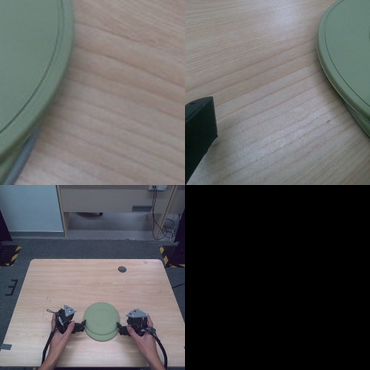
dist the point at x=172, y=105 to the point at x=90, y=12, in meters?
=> 0.056 m
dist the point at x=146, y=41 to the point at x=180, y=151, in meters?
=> 0.052 m
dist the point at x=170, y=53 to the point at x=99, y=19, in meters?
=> 0.034 m
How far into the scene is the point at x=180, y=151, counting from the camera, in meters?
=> 0.130 m
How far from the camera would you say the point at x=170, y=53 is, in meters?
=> 0.158 m
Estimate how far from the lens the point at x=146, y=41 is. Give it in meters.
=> 0.160 m
